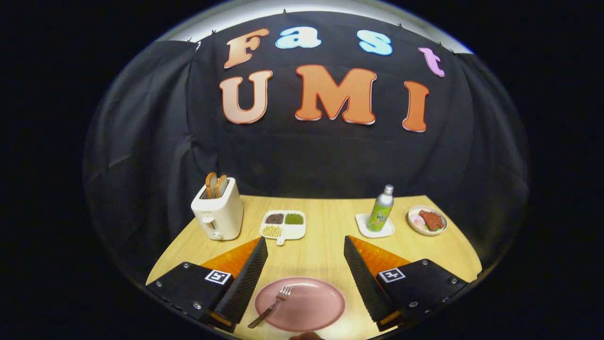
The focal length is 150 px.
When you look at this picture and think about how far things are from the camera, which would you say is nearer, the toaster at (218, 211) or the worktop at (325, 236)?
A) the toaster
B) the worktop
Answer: A)
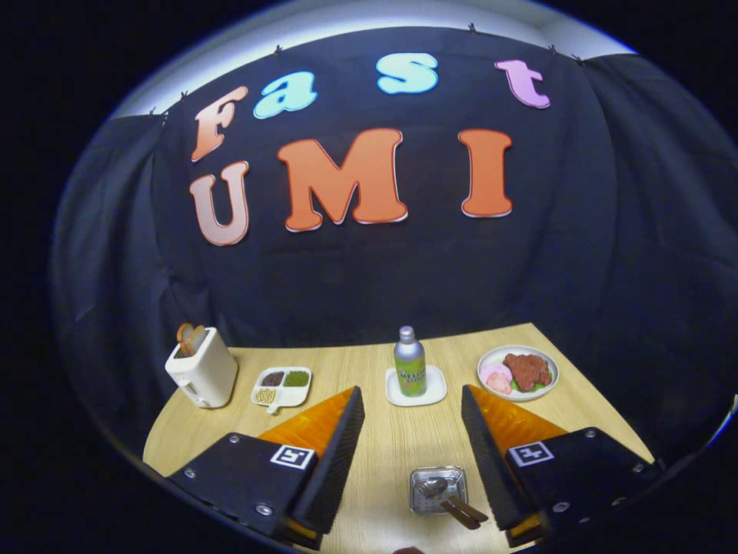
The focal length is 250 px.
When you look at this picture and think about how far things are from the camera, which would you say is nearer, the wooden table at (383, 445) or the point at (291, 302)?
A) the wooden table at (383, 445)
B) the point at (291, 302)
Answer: A)
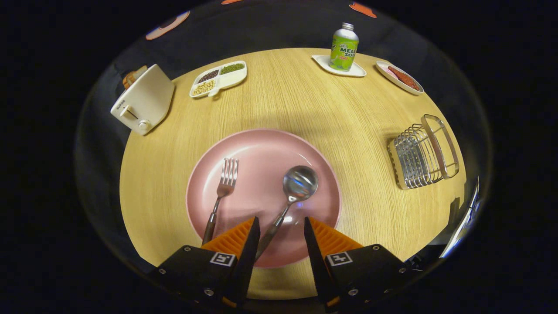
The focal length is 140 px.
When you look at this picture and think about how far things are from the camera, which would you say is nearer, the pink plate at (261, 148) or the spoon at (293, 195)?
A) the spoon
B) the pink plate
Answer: A)
